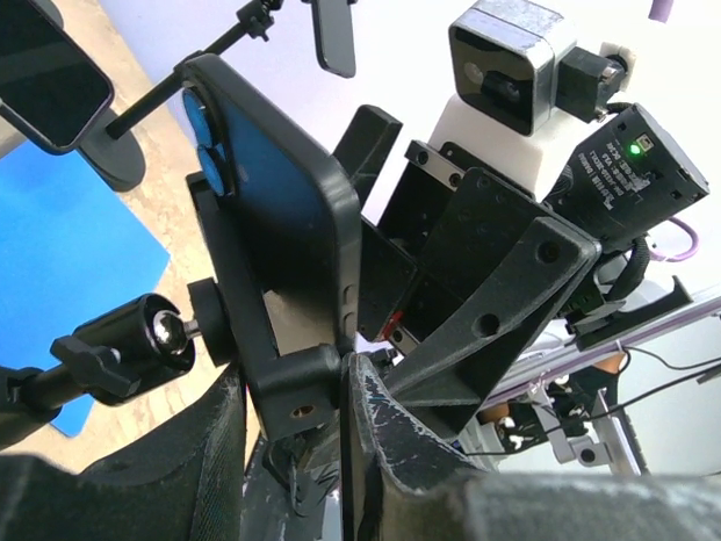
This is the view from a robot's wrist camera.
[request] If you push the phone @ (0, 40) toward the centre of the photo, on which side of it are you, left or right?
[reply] left
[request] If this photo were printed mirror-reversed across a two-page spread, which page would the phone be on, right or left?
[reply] right
